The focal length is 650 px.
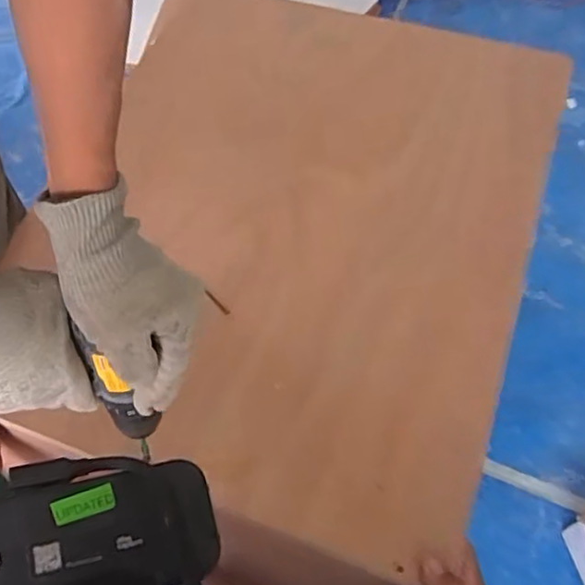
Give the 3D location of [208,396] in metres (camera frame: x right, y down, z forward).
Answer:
(-0.091, 0.112, 0.680)

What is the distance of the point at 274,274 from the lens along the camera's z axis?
0.759 meters

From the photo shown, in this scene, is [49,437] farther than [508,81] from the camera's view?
No

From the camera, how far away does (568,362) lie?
126.5cm

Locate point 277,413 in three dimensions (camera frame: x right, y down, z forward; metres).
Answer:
(-0.016, 0.126, 0.661)

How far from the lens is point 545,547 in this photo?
1056 mm

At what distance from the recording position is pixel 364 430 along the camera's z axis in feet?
2.141

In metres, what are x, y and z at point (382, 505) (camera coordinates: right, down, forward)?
(0.083, 0.202, 0.608)

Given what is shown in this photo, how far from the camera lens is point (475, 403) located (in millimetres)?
662

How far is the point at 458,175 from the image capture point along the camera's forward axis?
2.784ft

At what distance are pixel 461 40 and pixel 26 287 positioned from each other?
2.603 feet

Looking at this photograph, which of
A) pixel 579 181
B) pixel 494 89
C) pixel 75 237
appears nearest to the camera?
pixel 75 237

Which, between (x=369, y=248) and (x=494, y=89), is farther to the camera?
(x=494, y=89)

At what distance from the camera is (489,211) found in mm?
806

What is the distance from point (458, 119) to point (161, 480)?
77.1 centimetres

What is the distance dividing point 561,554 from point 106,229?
953 millimetres

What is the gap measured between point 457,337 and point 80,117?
1.568 feet

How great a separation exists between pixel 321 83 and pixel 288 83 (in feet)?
0.153

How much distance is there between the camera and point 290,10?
103.9cm

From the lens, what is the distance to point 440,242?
0.791m

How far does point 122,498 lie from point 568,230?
4.496 ft

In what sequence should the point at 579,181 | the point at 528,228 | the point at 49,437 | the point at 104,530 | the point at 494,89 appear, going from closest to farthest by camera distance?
1. the point at 104,530
2. the point at 49,437
3. the point at 528,228
4. the point at 494,89
5. the point at 579,181

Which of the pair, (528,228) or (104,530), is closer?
(104,530)
